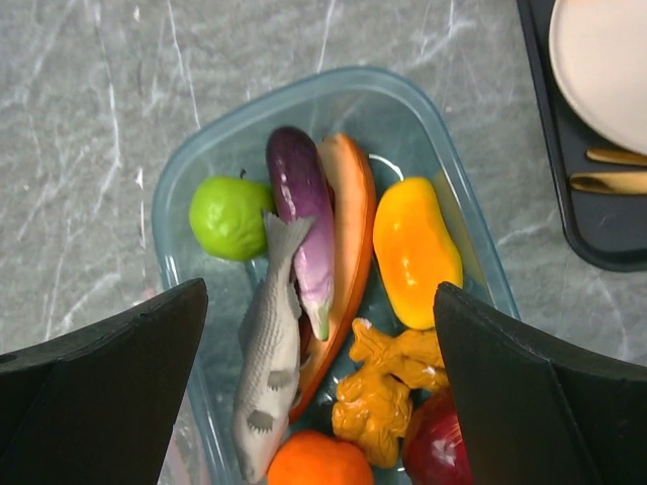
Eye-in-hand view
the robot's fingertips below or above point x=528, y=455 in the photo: above
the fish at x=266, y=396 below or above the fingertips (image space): below
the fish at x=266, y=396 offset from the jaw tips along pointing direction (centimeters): 2.0
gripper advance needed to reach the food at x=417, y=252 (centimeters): 10.4
